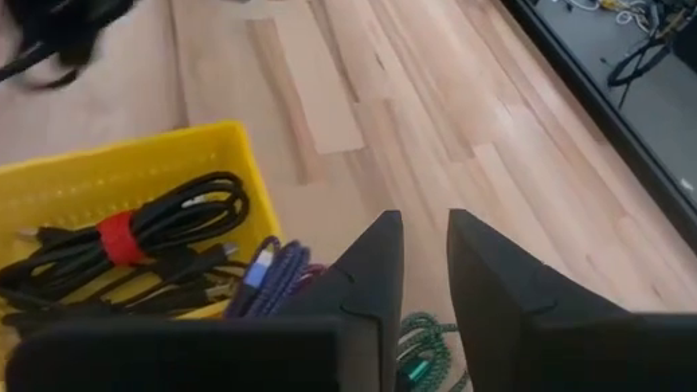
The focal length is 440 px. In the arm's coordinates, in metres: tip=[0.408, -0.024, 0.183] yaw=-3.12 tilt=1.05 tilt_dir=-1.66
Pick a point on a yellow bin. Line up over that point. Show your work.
Yellow bin: at (109, 183)
Where the gripper would land: (341, 385)
Offset right in the picture ~ -0.150 m
Offset up in the picture ~ 0.090 m
Picture right, in the arm's axes = (cos(yaw), sin(yaw)) = (cos(-3.12), sin(-3.12)) = (-1.000, -0.022)
Picture up, in the arm's axes = (-sin(yaw), cos(yaw)) = (0.022, -1.000)
Move = offset right * picture right + offset up * picture up = -0.150 * (-1.000, -0.022) + 0.090 * (0.022, -1.000) = (0.152, -0.087) m
New position = tip + move = (0.408, -0.024) + (0.152, -0.087) = (0.560, -0.111) m
Length of the move = sqrt(0.152**2 + (-0.087)**2) = 0.175 m
Lined up to begin with (within 0.02 m)? 0.175 >= 0.02, so no
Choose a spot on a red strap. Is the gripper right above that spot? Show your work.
Red strap: at (130, 243)
Where the gripper would land: (341, 385)
Offset right in the picture ~ -0.124 m
Offset up in the picture ~ 0.053 m
Picture right, in the arm's axes = (cos(yaw), sin(yaw)) = (cos(-3.12), sin(-3.12)) = (-1.000, -0.022)
Picture up, in the arm's axes = (-sin(yaw), cos(yaw)) = (0.022, -1.000)
Move = offset right * picture right + offset up * picture up = -0.124 * (-1.000, -0.022) + 0.053 * (0.022, -1.000) = (0.125, -0.050) m
New position = tip + move = (0.408, -0.024) + (0.125, -0.050) = (0.533, -0.074) m
Length of the move = sqrt(0.125**2 + (-0.050)**2) = 0.135 m
Lined up (within 0.02 m)? 0.135 >= 0.02, so no
